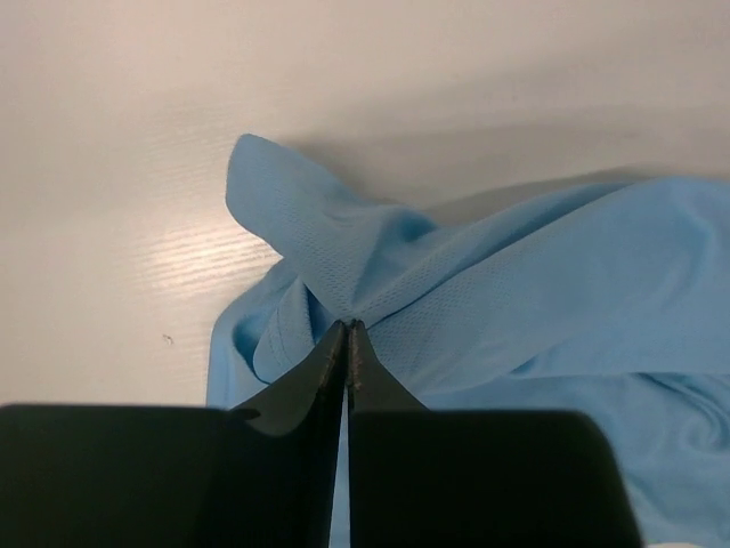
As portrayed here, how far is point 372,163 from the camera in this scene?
27.4 cm

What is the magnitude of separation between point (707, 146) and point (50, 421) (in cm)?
36.0

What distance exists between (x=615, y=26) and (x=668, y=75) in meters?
0.046

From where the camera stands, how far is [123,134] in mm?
263

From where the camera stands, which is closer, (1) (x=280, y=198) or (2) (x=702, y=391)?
(1) (x=280, y=198)

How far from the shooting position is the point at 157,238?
0.275m

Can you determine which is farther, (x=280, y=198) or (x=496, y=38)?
(x=496, y=38)

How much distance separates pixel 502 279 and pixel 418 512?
214 millimetres

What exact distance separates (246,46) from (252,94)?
0.027m

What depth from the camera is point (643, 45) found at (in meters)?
0.270

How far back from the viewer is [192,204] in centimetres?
27.3

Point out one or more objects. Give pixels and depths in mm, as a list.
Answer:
- light blue shorts [548, 285]: 241 mm

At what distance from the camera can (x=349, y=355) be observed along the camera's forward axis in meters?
0.114

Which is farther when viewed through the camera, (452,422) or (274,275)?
(274,275)

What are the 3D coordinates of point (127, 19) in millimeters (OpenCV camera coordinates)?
(-136, -147, 253)

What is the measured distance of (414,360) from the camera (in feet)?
0.768

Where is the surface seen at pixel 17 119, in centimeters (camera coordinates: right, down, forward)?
(-20.3, -9.3, 25.9)

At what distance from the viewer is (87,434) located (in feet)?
0.108
